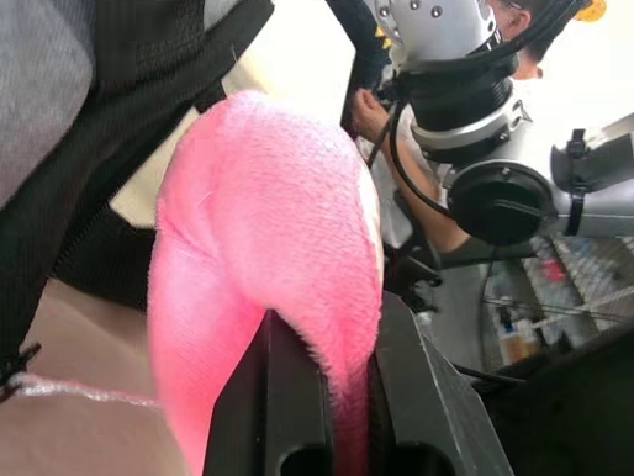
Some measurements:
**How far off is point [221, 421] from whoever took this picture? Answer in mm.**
61

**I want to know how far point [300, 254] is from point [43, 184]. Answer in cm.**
6.6

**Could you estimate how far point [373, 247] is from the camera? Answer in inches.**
2.9

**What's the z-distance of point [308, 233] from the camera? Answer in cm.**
7.0

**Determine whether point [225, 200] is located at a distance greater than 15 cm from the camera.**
No.

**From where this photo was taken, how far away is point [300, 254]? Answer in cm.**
6.9

